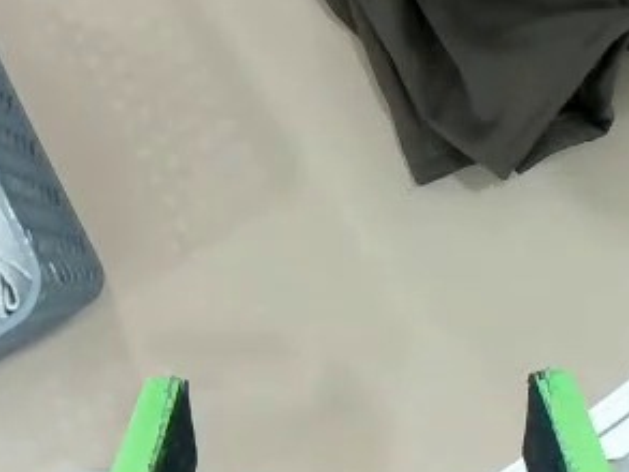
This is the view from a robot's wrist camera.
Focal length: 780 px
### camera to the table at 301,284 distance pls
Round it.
47 centimetres

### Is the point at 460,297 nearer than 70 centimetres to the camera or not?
yes

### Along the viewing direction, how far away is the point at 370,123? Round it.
47 centimetres

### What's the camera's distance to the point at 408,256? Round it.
47 centimetres

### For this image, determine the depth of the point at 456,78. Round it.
43 centimetres

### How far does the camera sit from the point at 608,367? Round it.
46 centimetres

